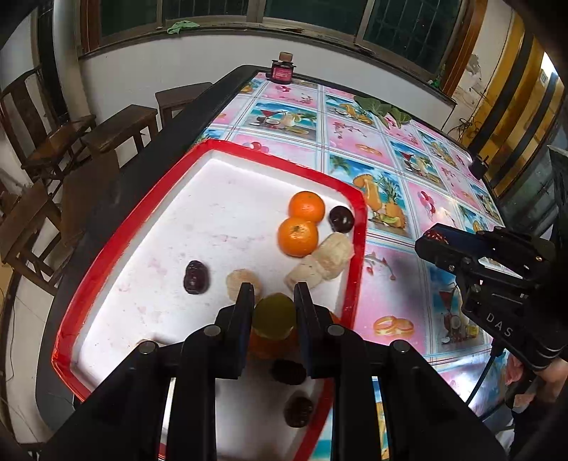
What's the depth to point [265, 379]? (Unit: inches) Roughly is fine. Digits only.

5

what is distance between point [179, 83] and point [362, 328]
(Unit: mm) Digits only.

1584

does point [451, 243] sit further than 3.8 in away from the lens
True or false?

True

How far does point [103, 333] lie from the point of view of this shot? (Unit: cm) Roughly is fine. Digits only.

13

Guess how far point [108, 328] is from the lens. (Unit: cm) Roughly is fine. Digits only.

13

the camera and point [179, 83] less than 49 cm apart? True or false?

False

